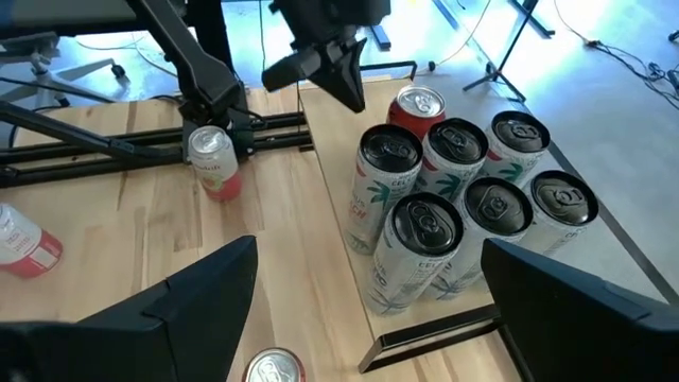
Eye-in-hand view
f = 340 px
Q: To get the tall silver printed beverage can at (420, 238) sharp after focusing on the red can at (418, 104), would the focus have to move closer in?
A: Yes.
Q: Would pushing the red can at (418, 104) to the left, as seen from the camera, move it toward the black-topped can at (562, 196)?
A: No.
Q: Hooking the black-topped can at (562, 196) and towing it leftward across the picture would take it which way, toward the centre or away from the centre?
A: Toward the centre.
